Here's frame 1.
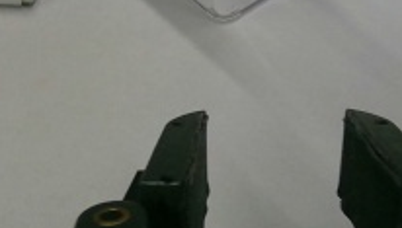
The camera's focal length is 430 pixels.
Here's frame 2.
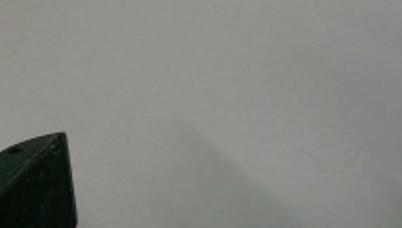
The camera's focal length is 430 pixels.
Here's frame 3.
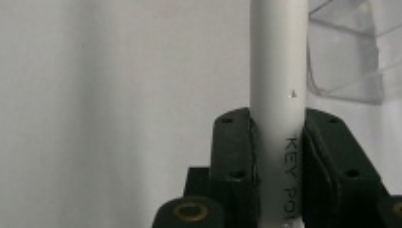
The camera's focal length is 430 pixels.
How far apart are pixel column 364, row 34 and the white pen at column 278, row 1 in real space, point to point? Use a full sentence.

Taking depth into account, pixel column 364, row 34 and the white pen at column 278, row 1 are 116 mm apart.

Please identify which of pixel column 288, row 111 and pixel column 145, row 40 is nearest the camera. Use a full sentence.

Of pixel column 288, row 111 and pixel column 145, row 40, the one in front from the camera's view is pixel column 288, row 111.

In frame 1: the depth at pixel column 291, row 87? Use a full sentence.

Relative to the camera, pixel column 291, row 87 sits at a depth of 178 mm.

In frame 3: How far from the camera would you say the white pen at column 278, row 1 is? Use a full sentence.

From the lens, the white pen at column 278, row 1 is about 83 mm away.

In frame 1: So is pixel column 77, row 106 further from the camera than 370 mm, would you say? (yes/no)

no

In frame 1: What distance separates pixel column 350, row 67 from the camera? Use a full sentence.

From the look of it, pixel column 350, row 67 is 181 mm from the camera.

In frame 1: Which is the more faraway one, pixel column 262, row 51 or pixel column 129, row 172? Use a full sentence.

Measured from the camera, the farther of pixel column 262, row 51 and pixel column 129, row 172 is pixel column 262, row 51.

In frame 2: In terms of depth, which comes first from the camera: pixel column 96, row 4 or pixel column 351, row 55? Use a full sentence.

Checking pixel column 96, row 4 against pixel column 351, row 55, the one with less depth is pixel column 351, row 55.

